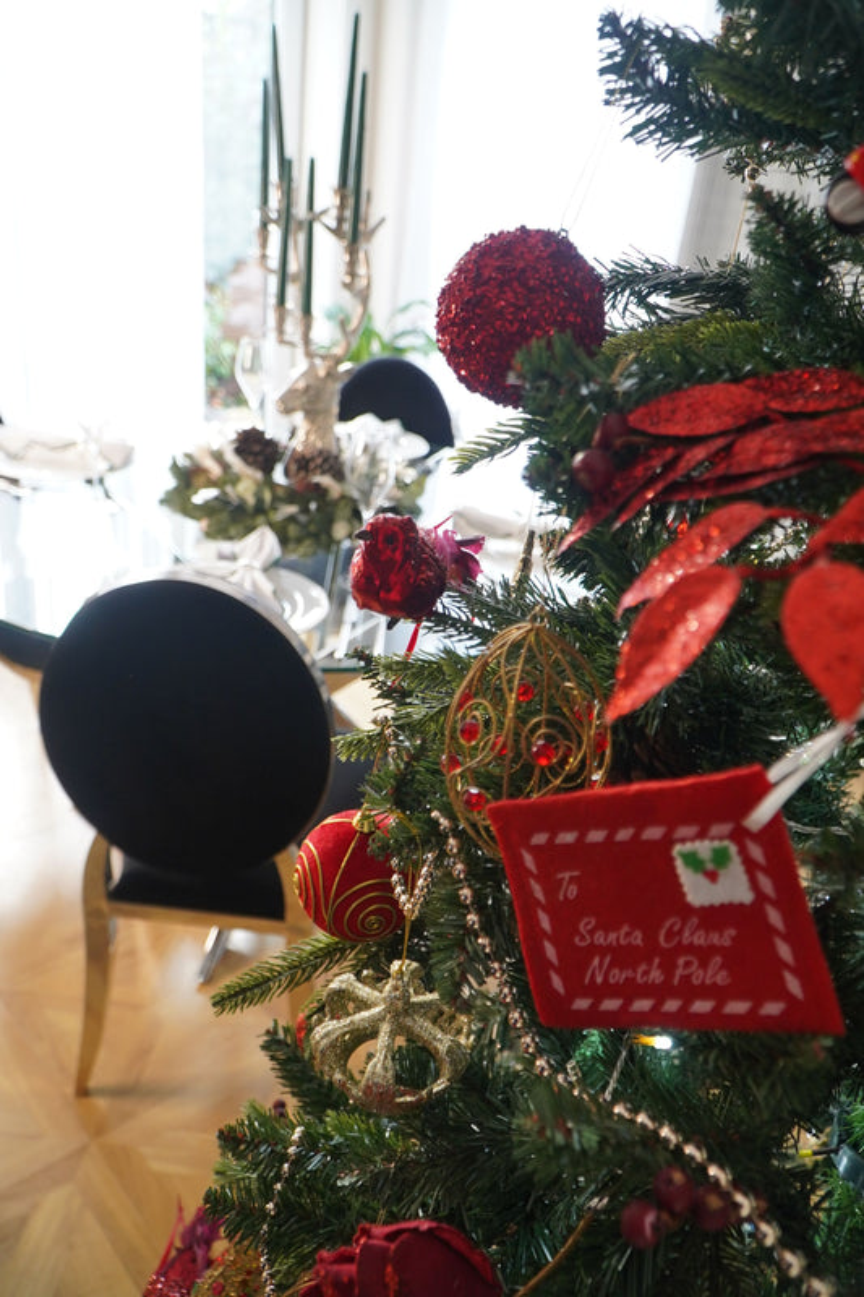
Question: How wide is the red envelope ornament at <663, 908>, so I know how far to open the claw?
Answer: Approximately 13.4 centimeters

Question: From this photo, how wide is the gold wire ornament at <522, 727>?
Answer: Approximately 9.8 centimeters

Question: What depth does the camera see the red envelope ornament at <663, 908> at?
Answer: Approximately 68.7 centimeters

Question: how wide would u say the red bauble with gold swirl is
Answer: Approximately 8.7 centimeters

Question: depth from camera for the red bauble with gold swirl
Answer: Approximately 94.2 centimeters

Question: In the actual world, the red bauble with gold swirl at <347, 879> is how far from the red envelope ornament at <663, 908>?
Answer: Approximately 30.8 centimeters

